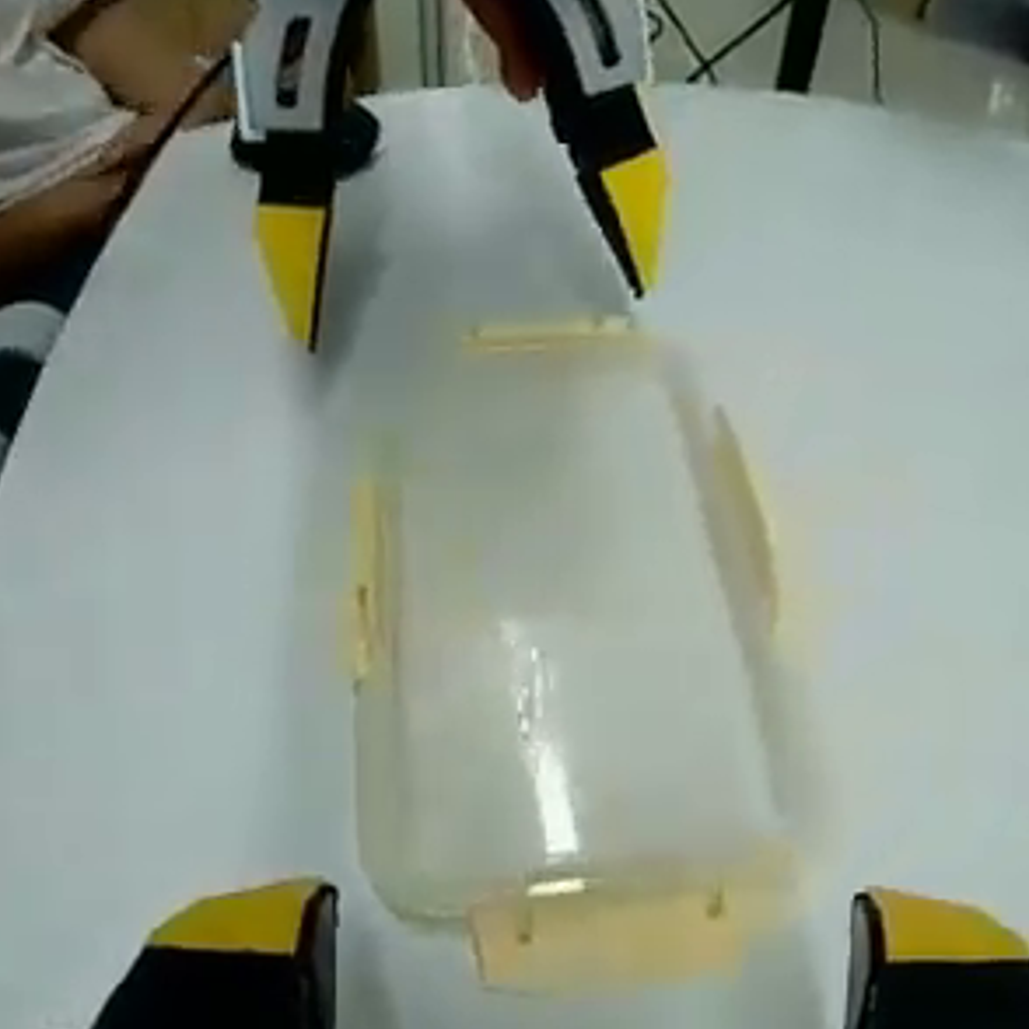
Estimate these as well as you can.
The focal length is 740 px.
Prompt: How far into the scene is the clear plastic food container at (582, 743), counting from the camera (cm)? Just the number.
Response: 17.6

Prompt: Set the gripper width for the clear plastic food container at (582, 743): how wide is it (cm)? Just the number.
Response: 11.2

